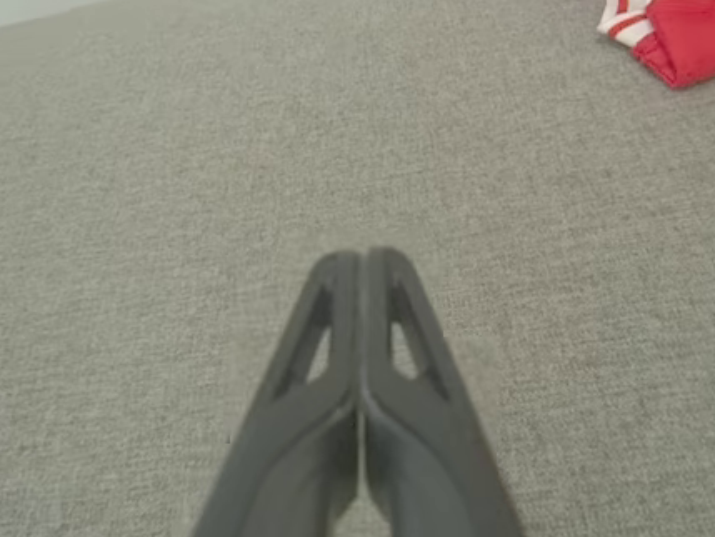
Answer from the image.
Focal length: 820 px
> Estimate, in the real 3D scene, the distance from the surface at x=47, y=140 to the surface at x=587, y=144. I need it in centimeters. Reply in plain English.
Best guess: 20.6 cm.
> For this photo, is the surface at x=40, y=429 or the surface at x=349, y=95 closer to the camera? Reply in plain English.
The surface at x=40, y=429 is in front.
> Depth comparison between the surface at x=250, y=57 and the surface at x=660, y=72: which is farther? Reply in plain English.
The surface at x=250, y=57 is further away.
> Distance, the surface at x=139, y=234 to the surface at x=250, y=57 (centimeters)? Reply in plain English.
Roughly 11.3 cm.
